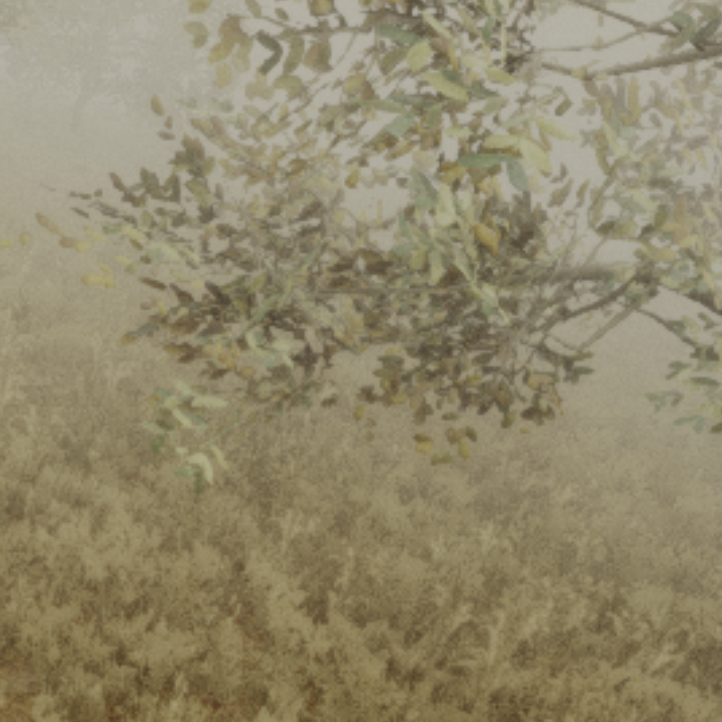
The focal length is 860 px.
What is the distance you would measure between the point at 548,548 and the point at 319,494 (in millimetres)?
2440

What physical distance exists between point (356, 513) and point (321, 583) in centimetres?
152

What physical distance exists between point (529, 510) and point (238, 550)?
3367 mm

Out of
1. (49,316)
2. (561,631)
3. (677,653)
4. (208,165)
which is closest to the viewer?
(208,165)

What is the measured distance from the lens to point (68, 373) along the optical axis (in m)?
9.46

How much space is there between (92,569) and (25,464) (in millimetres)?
2211

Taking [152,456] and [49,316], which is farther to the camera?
[49,316]

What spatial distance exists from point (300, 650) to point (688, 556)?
15.4 ft

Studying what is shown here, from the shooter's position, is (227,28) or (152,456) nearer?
(227,28)

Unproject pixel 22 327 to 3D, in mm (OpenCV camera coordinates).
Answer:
(-3930, -351, 9680)

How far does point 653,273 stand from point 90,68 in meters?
23.8

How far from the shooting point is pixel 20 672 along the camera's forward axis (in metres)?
4.76

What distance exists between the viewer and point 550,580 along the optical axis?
7428 mm

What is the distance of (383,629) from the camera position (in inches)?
259

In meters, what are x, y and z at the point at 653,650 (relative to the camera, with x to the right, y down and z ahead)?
(2.30, 2.35, 6.96)

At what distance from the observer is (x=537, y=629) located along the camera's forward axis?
6521mm

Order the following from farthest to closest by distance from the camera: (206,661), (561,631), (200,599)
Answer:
(561,631) > (200,599) > (206,661)

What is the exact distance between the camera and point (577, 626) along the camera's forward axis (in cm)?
704

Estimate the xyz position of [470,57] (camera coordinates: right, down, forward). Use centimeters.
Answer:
(38, -110, 337)

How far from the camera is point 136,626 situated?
5443 mm

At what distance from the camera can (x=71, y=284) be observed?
11.8 meters

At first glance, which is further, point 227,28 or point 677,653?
point 677,653

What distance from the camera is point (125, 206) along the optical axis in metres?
19.0
